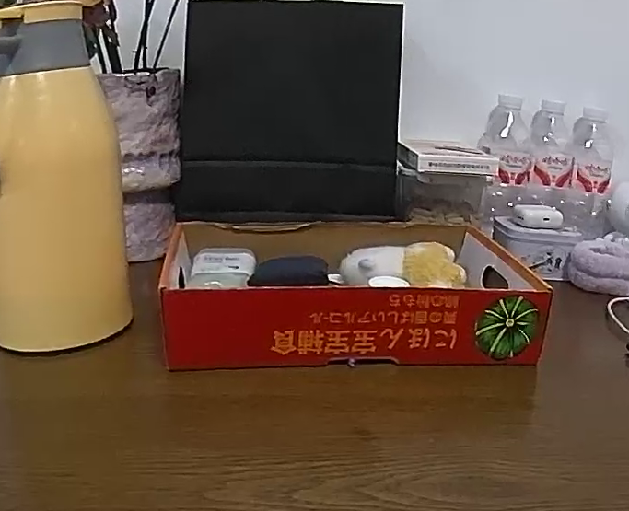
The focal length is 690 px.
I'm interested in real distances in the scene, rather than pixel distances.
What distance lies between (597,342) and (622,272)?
7.56 inches

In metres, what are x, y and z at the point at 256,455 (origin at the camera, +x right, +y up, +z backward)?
(-0.038, -0.128, -0.427)

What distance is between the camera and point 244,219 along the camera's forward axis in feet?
2.699

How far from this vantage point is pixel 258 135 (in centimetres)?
79.8

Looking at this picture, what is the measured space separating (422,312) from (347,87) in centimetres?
34.3

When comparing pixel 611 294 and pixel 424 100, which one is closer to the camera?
pixel 611 294

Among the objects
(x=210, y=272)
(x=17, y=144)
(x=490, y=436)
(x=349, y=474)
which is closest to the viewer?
(x=349, y=474)

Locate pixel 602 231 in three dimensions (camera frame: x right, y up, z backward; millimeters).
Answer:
(400, 51, -910)

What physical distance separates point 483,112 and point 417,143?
118 mm

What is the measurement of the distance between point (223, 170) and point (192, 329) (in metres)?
0.321

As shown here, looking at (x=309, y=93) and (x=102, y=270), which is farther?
(x=309, y=93)

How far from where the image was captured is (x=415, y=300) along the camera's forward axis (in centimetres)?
54.2

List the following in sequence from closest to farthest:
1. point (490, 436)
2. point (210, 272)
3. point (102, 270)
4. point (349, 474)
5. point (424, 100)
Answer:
1. point (349, 474)
2. point (490, 436)
3. point (102, 270)
4. point (210, 272)
5. point (424, 100)

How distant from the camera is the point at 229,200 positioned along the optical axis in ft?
2.679

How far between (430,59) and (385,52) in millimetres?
132

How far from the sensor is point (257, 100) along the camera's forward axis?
2.584 ft

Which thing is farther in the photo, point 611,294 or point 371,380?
point 611,294

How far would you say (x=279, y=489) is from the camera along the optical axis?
0.391 metres

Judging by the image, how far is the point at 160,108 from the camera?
78.3cm

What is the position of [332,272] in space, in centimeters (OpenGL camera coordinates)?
(2.0, -1.9, -74.5)

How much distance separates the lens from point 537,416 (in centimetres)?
48.8

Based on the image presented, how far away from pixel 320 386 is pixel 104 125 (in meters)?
0.293

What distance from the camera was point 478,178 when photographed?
79.5 centimetres
